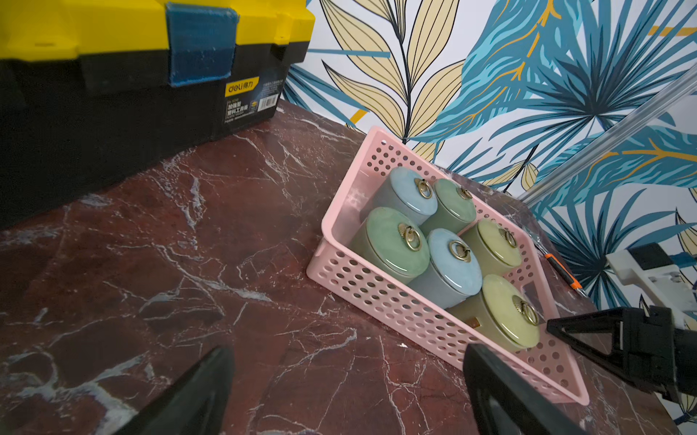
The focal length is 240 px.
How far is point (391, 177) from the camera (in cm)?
32.7
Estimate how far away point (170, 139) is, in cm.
25.8
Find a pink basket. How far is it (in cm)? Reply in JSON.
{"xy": [339, 269], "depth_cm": 24.8}
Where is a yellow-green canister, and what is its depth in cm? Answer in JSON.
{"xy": [497, 311], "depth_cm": 26.7}
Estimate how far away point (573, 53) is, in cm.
52.0
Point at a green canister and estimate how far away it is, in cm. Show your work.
Position in the image: (388, 240)
Edge pixels: (362, 222), (428, 264)
Apparent size = √((428 − 362)² + (264 − 222)²) = 78 px
Actual size ≈ 8.2 cm
Distance = focal length × actual size ÷ apparent size = 240 × 8.2 ÷ 78 = 25.2 cm
